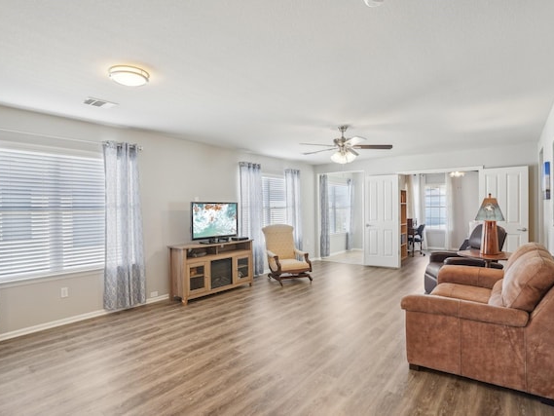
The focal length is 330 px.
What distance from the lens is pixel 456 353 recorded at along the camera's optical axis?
98.8 inches

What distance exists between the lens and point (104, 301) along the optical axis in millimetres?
4393

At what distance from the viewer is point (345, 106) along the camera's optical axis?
3669mm

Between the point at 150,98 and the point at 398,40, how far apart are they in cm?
245

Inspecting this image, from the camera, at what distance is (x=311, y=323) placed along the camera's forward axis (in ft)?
12.7

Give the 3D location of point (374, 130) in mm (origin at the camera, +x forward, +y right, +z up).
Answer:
(4739, 1402, 1121)

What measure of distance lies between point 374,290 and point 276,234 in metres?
2.12

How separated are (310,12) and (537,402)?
2.95 m

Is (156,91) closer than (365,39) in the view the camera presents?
No

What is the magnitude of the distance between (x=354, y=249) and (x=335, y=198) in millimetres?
1784

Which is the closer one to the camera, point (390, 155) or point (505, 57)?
point (505, 57)

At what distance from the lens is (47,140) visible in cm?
400

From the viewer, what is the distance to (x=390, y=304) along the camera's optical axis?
457 centimetres

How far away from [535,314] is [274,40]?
8.46 feet

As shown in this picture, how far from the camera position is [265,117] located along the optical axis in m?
4.12

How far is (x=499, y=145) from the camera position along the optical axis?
5.95 m

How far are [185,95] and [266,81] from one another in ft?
2.97

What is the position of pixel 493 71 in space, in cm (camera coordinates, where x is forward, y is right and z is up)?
(275, 182, 115)

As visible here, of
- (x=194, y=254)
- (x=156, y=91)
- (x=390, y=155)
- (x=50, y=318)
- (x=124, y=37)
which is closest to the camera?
(x=124, y=37)

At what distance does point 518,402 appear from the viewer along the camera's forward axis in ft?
7.36

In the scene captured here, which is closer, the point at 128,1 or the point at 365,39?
the point at 128,1

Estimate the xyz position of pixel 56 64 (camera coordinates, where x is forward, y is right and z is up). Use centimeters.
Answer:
(263, -172, 112)

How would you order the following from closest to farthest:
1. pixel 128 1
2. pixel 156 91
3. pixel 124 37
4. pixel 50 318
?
1. pixel 128 1
2. pixel 124 37
3. pixel 156 91
4. pixel 50 318
